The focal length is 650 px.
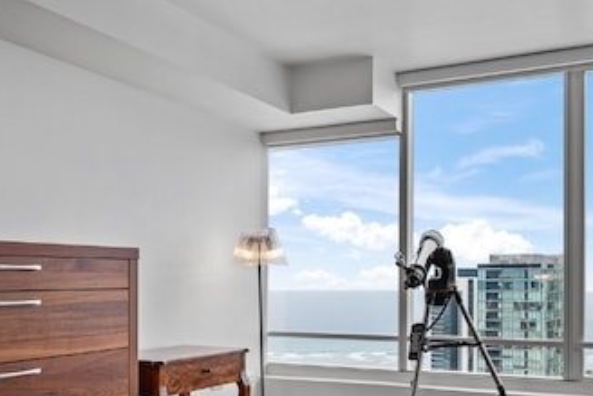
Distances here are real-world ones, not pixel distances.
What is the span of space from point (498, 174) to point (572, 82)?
0.73 m

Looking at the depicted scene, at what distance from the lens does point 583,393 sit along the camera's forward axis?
11.8ft

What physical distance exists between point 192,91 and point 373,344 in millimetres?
2064

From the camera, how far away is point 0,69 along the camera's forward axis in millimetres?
3394

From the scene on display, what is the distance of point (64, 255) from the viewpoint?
9.60 ft

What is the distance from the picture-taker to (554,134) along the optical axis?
3.96 meters

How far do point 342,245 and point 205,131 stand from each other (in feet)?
4.05

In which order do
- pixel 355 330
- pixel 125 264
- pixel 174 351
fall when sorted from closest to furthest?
pixel 125 264, pixel 174 351, pixel 355 330

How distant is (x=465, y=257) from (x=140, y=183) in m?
2.08

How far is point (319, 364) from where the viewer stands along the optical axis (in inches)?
187

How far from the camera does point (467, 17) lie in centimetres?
350

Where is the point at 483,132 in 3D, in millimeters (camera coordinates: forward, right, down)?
(4223, 1241, -434)

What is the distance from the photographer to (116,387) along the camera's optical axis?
10.1 feet

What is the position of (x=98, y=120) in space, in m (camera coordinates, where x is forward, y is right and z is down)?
(3.87, -1.06, -0.41)

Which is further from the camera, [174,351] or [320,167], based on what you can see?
[320,167]

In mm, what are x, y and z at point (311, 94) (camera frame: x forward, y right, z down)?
(4408, 120, -668)

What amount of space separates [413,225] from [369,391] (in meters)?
1.19

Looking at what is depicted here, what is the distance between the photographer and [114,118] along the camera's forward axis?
395 centimetres

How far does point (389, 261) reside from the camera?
4534 millimetres

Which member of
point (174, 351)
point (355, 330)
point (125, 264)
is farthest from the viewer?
point (355, 330)

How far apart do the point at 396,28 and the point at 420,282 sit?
1438 millimetres

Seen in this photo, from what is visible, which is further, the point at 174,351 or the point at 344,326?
the point at 344,326

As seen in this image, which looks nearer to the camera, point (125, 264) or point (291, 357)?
point (125, 264)
